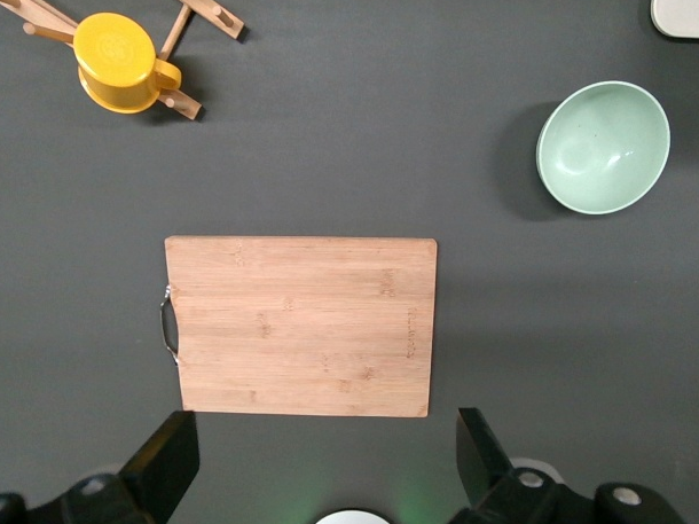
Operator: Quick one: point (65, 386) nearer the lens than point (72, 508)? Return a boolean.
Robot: False
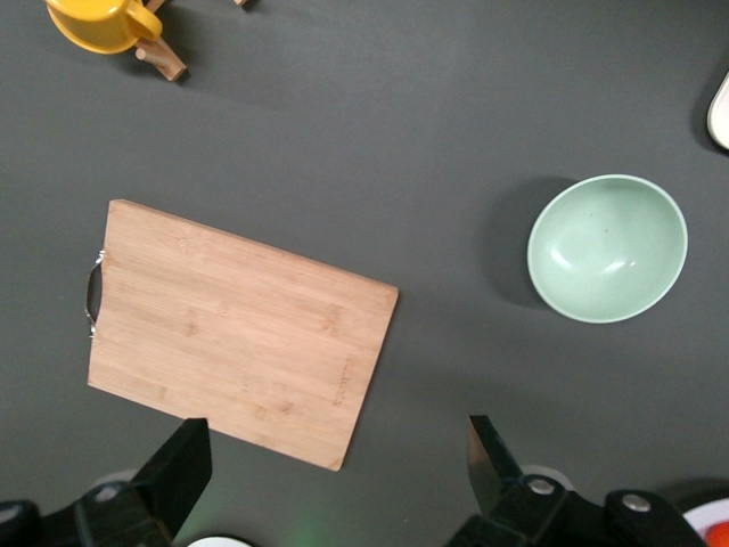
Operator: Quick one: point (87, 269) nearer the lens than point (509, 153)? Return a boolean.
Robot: False
